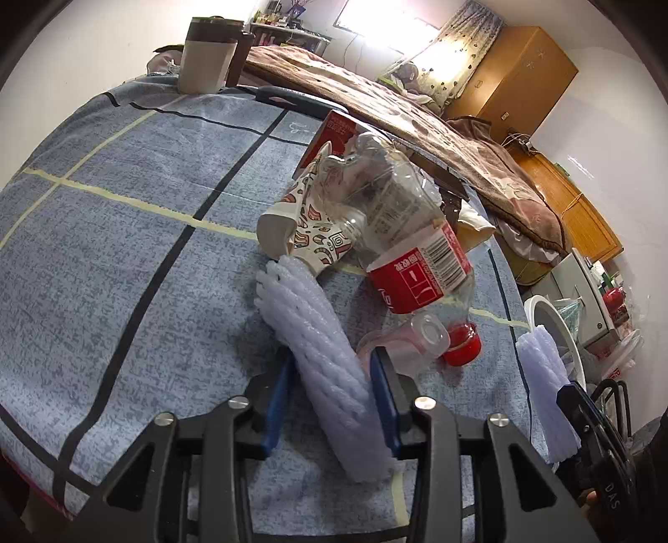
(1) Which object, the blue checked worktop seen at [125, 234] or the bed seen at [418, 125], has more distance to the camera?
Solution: the bed
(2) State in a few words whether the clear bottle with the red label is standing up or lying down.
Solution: Lying down
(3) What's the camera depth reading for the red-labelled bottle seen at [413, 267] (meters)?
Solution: 0.129 meters
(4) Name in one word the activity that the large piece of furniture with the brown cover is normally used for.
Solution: Sleeping
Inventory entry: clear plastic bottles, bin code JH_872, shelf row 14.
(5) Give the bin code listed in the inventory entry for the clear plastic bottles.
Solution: The bin code is JH_872.
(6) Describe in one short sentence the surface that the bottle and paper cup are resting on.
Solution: They are on a surface covered with blue-grey cloth with dark and yellow lines.
